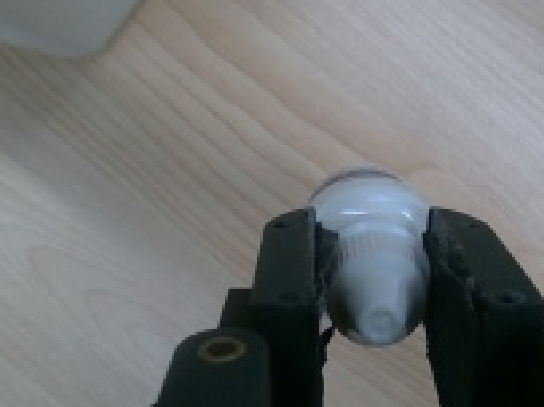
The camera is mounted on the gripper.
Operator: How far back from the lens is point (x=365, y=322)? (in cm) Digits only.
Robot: 9.2
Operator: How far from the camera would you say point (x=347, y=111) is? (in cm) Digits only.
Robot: 22.4
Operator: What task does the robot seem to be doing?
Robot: Picking up or moving a small object
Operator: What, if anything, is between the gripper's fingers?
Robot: A small white bottle with a pointed cap
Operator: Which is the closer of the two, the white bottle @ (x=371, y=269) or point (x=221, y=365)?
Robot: point (x=221, y=365)
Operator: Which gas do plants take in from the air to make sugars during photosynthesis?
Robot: Plants take in carbon dioxide for photosynthesis.
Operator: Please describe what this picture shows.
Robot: Two black gripper fingers hold a small white bottle with a ridged, pointed cap above a light wood-grain surface, with part of a pale object in the top left corner.
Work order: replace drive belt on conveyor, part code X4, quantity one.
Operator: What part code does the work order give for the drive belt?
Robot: The part code for the drive belt is X4.
